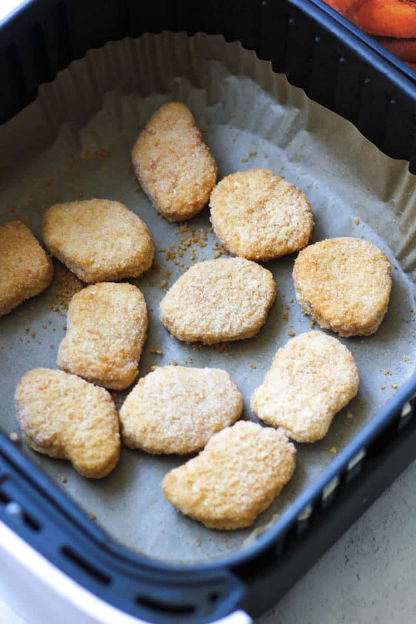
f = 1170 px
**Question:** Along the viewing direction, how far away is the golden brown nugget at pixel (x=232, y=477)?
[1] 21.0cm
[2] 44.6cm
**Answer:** 2

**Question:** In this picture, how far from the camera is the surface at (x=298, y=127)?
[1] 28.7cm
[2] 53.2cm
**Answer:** 2

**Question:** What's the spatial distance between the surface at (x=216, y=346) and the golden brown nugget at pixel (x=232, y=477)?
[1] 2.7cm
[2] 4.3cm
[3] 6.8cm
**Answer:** 3

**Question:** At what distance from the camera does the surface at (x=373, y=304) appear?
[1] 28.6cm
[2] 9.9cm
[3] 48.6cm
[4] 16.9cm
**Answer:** 3

